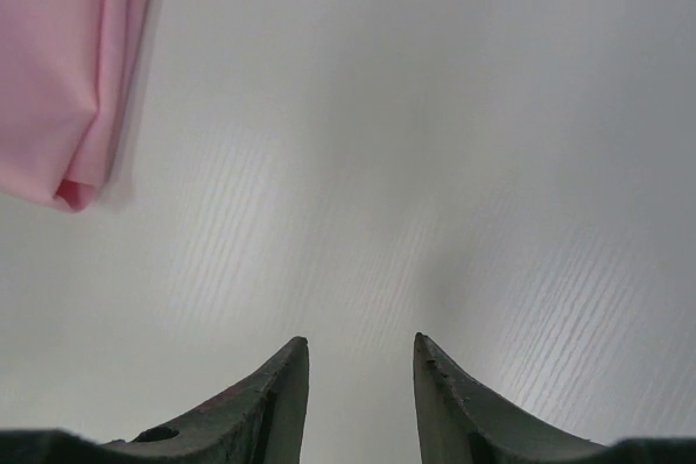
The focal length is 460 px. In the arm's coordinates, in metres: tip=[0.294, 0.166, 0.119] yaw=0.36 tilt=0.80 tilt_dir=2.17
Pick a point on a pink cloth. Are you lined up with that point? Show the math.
Pink cloth: pixel (68, 51)
Where the gripper would land, going straight down: (408, 302)
Error right in the picture ≈ -0.211 m
Error up in the picture ≈ 0.147 m
Picture right, in the arm's axes = (cos(yaw), sin(yaw)) = (cos(0.36), sin(0.36)) = (0.936, 0.352)
Picture up, in the arm's axes = (-sin(yaw), cos(yaw)) = (-0.352, 0.936)
Move = error right * picture right + error up * picture up = -0.211 * (0.936, 0.352) + 0.147 * (-0.352, 0.936) = (-0.249, 0.063) m
Target = tip + move = (0.294, 0.166) + (-0.249, 0.063) = (0.045, 0.229) m
Length of the move = sqrt((-0.249)^2 + 0.063^2) = 0.257 m
Lined up (within 0.02 m)? 0.257 >= 0.02, so no
